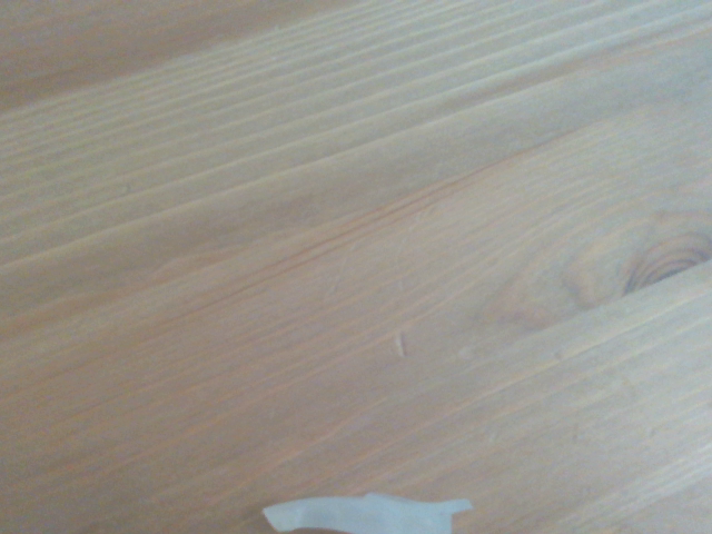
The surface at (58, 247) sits one hundred sixty-six millimetres from the camera.
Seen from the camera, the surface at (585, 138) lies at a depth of one hundred eighty-five millimetres.
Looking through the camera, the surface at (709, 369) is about one hundred sixty-nine millimetres away.
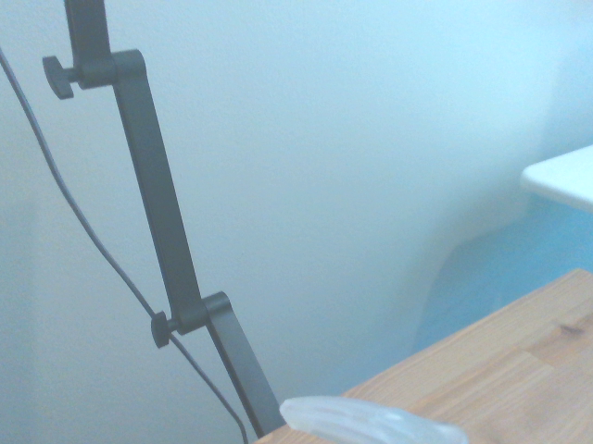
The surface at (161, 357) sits seven hundred twenty-one millimetres from the camera.
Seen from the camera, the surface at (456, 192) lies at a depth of nine hundred thirty-one millimetres.
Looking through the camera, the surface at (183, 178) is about six hundred thirty-five millimetres away.
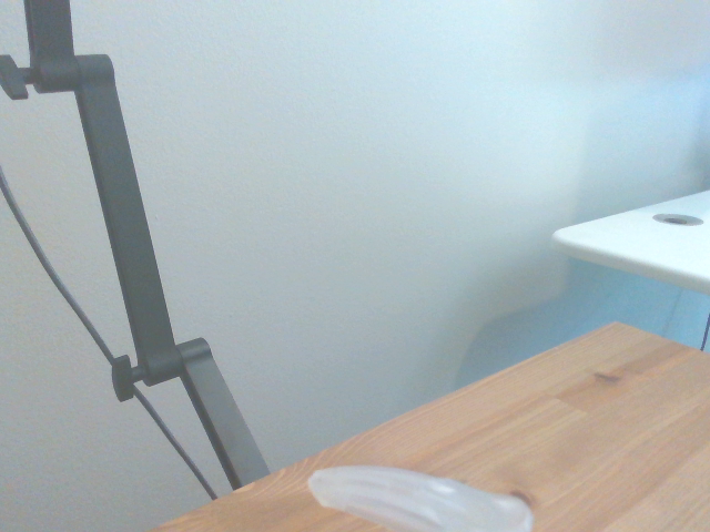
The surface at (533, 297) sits one thousand seventy-five millimetres from the camera.
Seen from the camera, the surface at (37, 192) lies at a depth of five hundred seventy-six millimetres.
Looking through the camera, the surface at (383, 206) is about eight hundred nineteen millimetres away.
